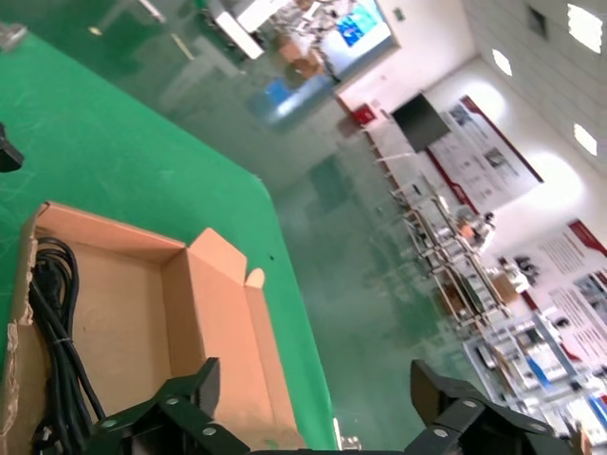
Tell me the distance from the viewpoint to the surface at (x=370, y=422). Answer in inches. About 88.3 in from the camera.
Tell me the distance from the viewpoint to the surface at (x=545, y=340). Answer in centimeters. It's 419.8 cm away.
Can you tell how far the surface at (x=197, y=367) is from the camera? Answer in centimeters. 42.3 cm from the camera.
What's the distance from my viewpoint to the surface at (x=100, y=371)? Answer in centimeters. 37.4 cm from the camera.
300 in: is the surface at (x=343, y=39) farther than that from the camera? no
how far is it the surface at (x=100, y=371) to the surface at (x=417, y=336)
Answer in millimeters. It's about 3690 mm.
